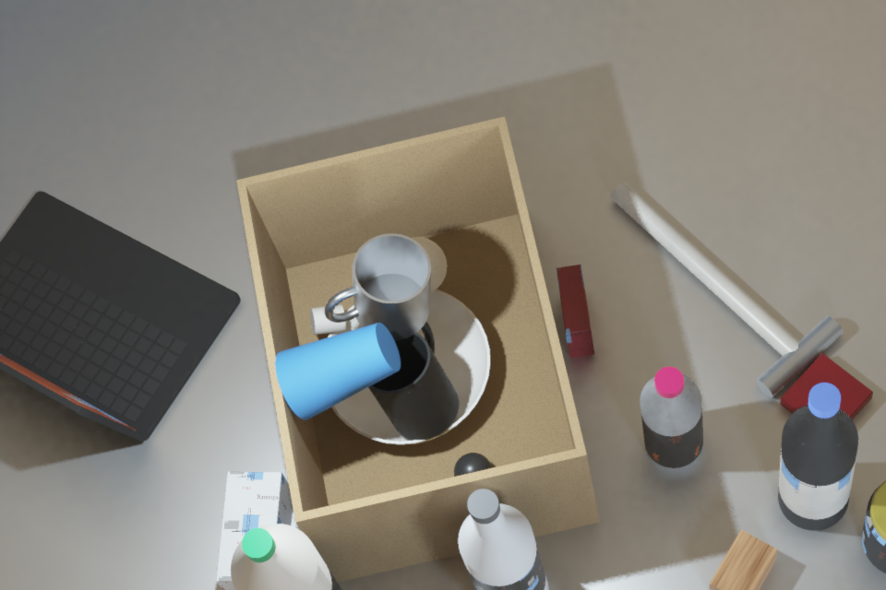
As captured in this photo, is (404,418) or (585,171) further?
(585,171)

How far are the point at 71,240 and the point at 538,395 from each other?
0.604 meters

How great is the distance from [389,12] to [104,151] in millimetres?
394

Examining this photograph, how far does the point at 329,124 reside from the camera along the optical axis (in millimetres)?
2463

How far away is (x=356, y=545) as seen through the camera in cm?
212.3

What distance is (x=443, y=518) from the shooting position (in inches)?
82.70

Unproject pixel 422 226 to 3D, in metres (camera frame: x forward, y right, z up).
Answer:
(2.356, -0.024, 0.080)

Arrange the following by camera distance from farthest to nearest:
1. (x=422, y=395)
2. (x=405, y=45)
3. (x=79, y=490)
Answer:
(x=405, y=45), (x=79, y=490), (x=422, y=395)

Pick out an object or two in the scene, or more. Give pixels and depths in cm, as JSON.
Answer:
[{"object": "cylinder", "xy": [324, 324], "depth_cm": 226.1}, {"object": "mug", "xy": [388, 286], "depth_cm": 219.1}]

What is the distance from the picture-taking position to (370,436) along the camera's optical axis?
2.232 meters

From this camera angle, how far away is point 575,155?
240.1 centimetres

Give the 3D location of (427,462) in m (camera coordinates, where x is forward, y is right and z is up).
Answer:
(2.263, -0.017, -0.188)

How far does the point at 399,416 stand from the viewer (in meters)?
2.181

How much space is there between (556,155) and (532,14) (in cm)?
20.1

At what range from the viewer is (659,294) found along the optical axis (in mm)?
2313

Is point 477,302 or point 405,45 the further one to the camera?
point 405,45

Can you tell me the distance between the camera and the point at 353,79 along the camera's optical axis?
248.4cm

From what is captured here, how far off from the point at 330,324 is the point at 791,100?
61.5 centimetres
